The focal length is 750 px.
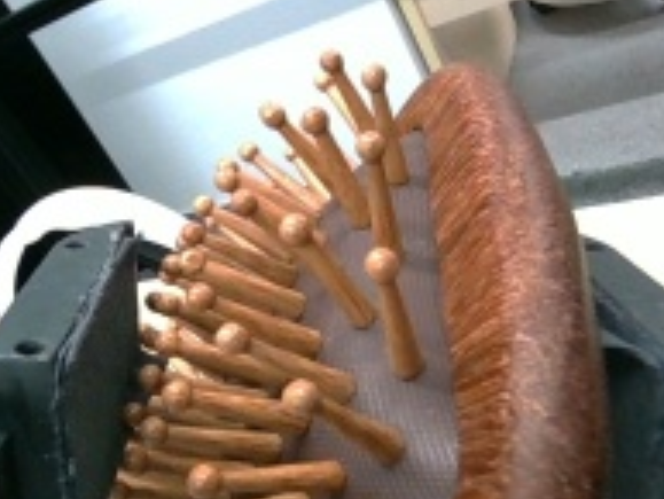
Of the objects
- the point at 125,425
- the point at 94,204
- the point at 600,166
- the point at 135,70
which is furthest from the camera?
the point at 135,70

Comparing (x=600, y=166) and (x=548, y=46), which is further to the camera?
(x=548, y=46)

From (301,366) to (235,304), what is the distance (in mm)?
12

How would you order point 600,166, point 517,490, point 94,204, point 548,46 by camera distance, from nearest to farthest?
point 517,490 < point 94,204 < point 600,166 < point 548,46

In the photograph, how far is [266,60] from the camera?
4.667 feet

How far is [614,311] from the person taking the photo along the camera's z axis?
8.6 cm

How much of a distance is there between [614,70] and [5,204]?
4.137 ft

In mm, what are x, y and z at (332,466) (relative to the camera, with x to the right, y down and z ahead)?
(0, 23, 81)

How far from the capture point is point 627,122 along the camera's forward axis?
1.393 metres

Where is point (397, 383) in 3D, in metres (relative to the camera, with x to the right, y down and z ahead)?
(0.007, 0.014, 0.080)

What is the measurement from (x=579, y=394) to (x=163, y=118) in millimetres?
1599

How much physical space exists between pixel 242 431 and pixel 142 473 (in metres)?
0.012

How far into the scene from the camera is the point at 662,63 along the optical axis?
1.481m

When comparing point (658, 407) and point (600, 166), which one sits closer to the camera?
point (658, 407)

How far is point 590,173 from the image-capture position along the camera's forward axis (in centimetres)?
133.3

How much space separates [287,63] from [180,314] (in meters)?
1.379

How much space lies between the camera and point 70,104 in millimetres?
1313

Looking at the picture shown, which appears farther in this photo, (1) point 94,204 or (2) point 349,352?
(1) point 94,204

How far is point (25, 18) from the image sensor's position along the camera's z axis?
1.146 metres

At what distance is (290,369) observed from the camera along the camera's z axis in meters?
0.086

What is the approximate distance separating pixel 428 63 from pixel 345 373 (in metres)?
1.331

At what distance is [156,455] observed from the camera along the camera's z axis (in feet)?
0.272

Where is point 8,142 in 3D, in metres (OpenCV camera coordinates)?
(-0.615, -0.203, 1.364)
